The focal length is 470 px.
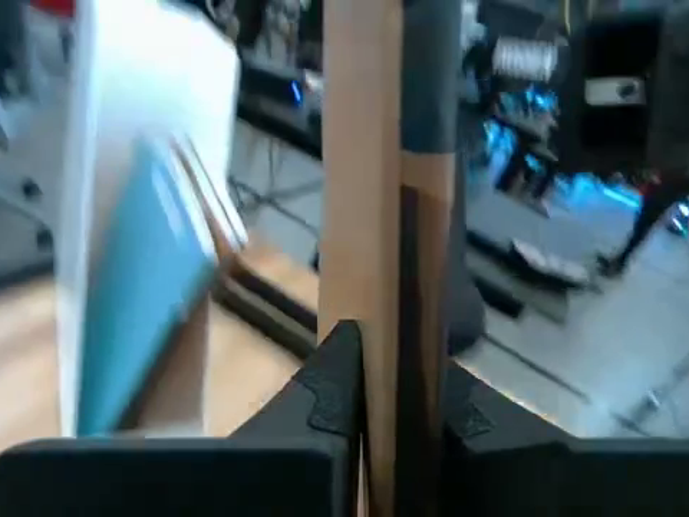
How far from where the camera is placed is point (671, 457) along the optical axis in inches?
1.37

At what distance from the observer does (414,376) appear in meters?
0.07

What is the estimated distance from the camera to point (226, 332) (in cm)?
53.5

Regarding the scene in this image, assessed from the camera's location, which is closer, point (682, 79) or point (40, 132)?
point (682, 79)

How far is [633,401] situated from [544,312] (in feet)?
6.74

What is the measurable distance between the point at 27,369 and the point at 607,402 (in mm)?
2447

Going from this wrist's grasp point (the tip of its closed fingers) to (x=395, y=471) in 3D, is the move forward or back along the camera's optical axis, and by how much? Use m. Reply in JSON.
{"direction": "back", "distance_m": 0.041}

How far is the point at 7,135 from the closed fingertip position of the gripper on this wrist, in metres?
1.77

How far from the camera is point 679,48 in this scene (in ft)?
0.58

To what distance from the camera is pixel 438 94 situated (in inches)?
2.74

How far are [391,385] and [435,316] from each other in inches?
0.51

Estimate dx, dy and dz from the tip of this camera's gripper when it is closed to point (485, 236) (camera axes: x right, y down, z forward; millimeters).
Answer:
(244, -59, 725)

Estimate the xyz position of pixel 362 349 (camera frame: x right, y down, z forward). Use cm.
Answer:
(0.3, 1.7, 8.8)

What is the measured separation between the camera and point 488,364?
213.9 cm

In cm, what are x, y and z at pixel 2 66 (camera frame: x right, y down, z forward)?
(-108.4, -60.7, 143.3)

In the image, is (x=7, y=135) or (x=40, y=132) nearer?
(x=7, y=135)

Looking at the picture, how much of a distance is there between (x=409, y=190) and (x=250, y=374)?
0.46 meters

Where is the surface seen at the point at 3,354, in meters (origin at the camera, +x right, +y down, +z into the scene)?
(-0.301, 0.084, 0.397)

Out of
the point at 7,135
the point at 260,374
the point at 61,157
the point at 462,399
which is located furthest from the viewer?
the point at 61,157

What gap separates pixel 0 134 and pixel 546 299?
64.40 inches

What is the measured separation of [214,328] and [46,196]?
79.12 inches

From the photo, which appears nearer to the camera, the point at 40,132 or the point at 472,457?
the point at 472,457

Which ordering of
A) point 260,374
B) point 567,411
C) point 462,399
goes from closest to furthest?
1. point 462,399
2. point 260,374
3. point 567,411

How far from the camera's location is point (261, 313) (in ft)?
1.83

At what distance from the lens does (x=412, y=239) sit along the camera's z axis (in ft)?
0.23

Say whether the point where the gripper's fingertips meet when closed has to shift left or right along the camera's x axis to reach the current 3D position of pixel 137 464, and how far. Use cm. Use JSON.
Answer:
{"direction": "left", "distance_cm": 2.3}

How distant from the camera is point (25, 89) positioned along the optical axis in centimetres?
155.8
